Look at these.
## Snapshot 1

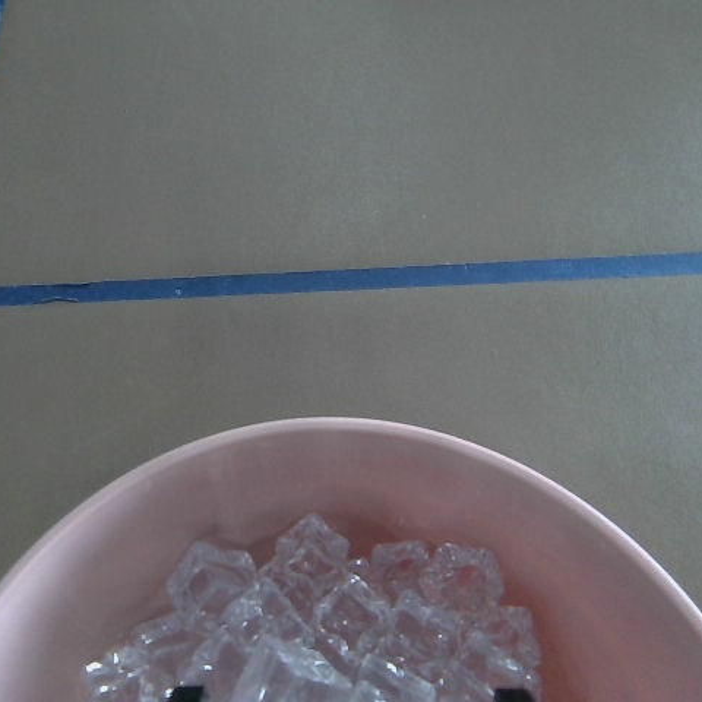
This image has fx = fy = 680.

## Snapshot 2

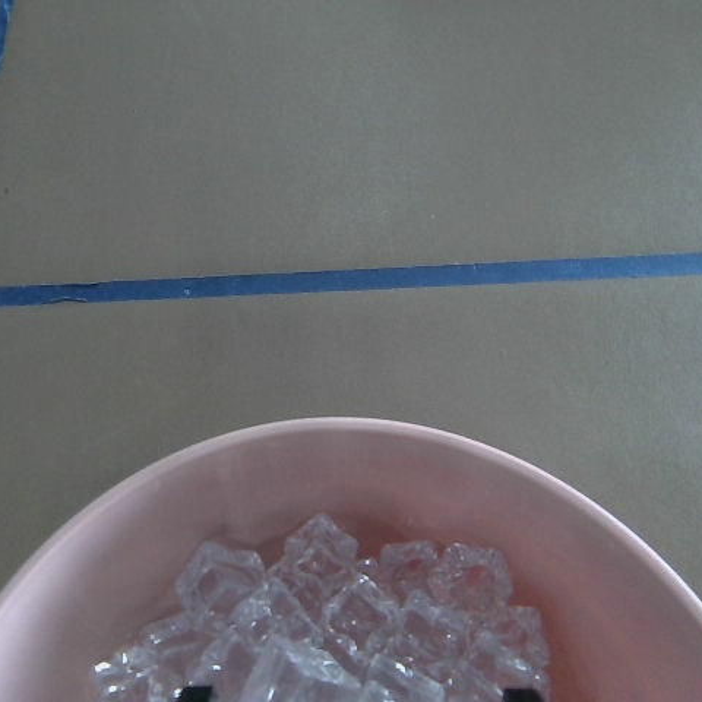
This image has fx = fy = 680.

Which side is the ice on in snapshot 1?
Right.
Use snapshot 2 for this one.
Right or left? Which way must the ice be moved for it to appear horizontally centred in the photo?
Left.
